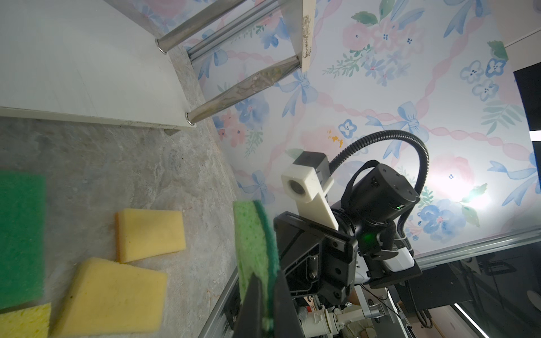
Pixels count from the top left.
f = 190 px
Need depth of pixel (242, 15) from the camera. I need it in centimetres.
about 70.6 centimetres

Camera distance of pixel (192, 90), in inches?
about 25.4 inches

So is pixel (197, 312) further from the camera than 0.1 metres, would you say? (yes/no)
yes

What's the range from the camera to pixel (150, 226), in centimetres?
about 30.6 centimetres

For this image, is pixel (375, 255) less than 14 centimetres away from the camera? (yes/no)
no

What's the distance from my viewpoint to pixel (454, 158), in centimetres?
about 64.3 centimetres

